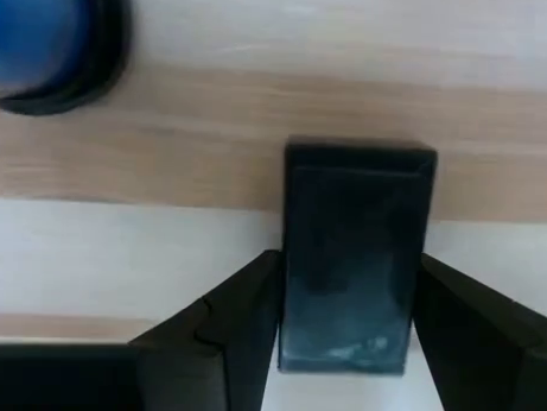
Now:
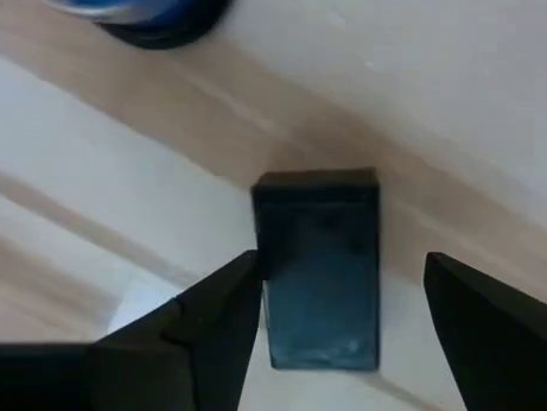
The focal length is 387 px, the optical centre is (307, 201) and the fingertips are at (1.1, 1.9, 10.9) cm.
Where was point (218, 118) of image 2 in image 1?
[186, 147]
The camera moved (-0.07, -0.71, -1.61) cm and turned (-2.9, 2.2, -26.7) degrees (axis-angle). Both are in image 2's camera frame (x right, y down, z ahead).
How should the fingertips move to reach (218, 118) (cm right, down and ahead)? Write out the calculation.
In image 1: (186, 147)
Lens distortion: small
Corrected for the turn = (186, 147) rotated by (2.9, -2.2, 26.7) degrees = (211, 73)
Parallax in y = 73 − 118 = -45 px
Pixels from centre = 73 − 201 = -128 px
Depth = (focal length × move down − pixels from centre × move ahead) ÷ parallax = (387 × (-0.71) − (-128) × (-1.61)) ÷ (-45) = (-274.77 − 206.08) ÷ (-45) = -480.85 ÷ (-45) = 10.7 cm
Right of the camera = (x − centre x) × depth ÷ focal length = (218 − 307) × 10.7 ÷ 387 = -2.5 cm
Down from the camera = (y − centre y) × depth ÷ focal length = (118 − 201) × 10.7 ÷ 387 = -2.3 cm
From the fingertips = (right, down, depth) − fingertips = (-2.5, -2.3, 10.7) − (1.1, 1.9, 10.9) = (-3.6, -4.2, -0.2) cm
Would closing now pinch that exact spot? no
